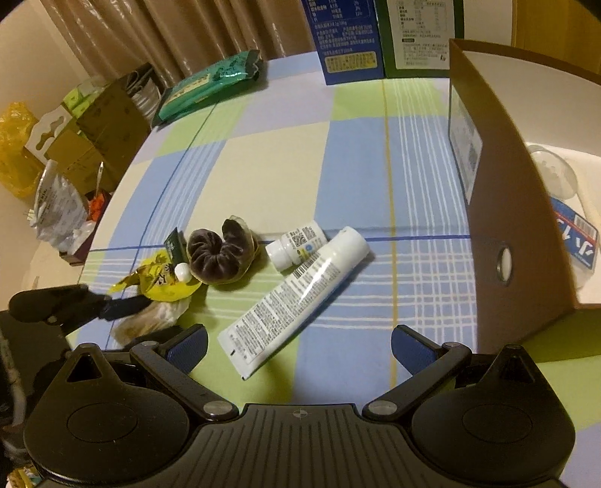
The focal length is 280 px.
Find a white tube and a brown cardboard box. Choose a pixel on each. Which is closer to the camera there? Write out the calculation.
White tube: at (296, 296), depth ≈ 20.3 cm
Brown cardboard box: at (518, 187), depth ≈ 10.4 cm
Depths: 10.4 < 20.3
Answer: brown cardboard box
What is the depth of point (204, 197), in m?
0.31
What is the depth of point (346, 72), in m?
0.34
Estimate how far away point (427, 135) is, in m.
0.27
